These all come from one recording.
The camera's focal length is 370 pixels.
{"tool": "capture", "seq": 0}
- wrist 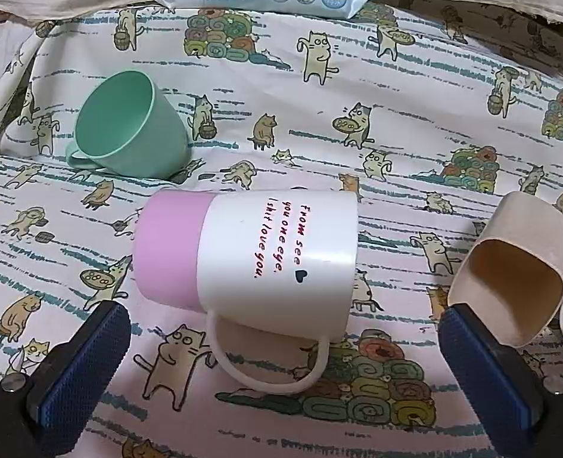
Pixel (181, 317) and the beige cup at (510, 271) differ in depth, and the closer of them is pixel (181, 317).
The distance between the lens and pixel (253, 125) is 36.7 centimeters.
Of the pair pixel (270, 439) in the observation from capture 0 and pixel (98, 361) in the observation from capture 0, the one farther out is pixel (270, 439) in the observation from capture 0.
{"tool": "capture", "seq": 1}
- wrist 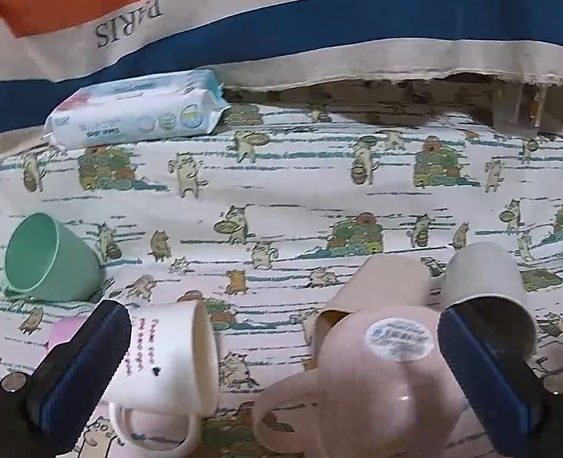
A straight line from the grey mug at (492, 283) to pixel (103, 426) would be 29.3 centimeters long.
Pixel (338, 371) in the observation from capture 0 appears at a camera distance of 18.4 centimeters.
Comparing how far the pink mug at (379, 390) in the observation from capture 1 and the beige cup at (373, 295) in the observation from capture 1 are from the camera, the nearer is the pink mug.
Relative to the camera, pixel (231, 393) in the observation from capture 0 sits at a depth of 16.7 centimeters.
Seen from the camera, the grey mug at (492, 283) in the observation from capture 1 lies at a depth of 23.0 centimeters.
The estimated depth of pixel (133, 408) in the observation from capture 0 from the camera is 15.0 centimeters.
